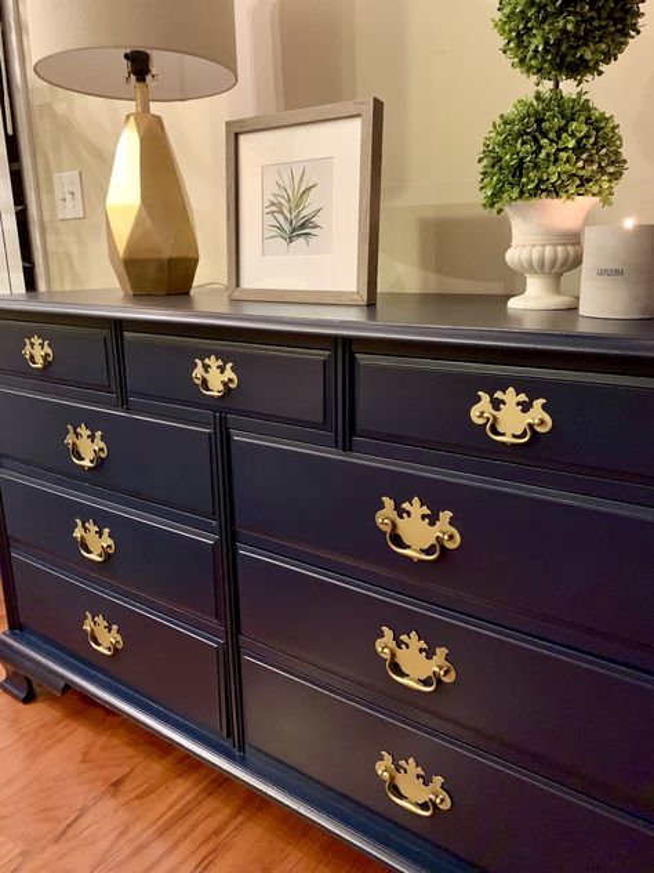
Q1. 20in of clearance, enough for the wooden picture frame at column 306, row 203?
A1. Yes

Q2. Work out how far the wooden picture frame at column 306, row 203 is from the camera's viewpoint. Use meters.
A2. 1.46

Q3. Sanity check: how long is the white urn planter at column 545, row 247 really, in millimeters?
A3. 146

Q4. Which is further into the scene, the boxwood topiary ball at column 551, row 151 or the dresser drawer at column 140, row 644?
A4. dresser drawer

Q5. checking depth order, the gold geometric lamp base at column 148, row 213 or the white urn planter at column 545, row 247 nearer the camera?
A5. white urn planter

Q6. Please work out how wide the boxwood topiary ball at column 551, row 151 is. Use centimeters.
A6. 18

